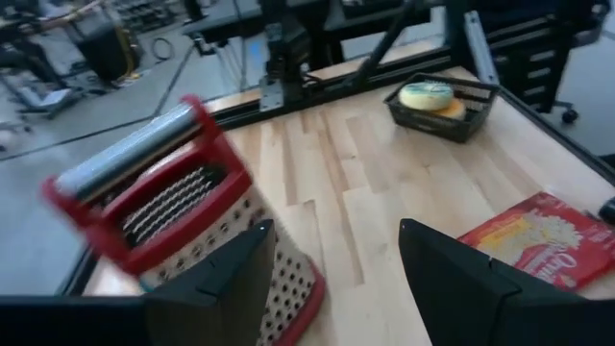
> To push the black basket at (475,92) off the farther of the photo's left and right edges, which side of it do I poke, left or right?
Right.
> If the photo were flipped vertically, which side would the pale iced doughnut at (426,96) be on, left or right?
Right.
